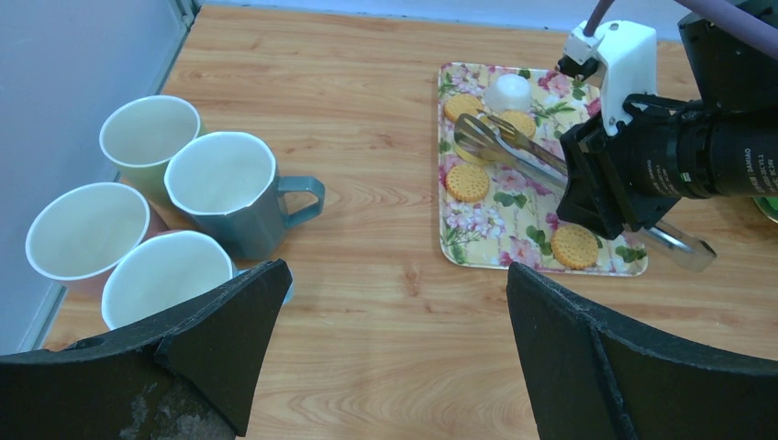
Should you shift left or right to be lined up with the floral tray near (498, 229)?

right

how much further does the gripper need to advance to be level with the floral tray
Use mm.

180 millimeters

